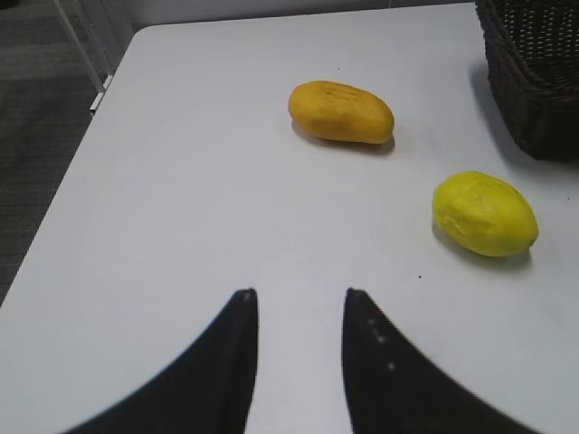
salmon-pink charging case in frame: N.
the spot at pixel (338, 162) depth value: 442mm.
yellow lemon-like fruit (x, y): (484, 214)
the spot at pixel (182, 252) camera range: 387mm.
